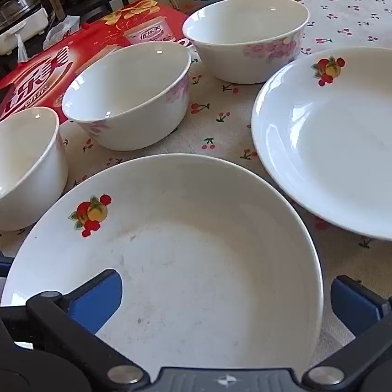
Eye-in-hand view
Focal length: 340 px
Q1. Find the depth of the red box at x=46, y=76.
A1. It's roughly 0.506 m from the lens.

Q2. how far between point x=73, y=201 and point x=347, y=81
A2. They're about 0.224 m apart.

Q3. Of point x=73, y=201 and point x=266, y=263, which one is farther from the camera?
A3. Point x=73, y=201, it's more distant.

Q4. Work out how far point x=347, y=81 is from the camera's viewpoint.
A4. 0.246 m or so.

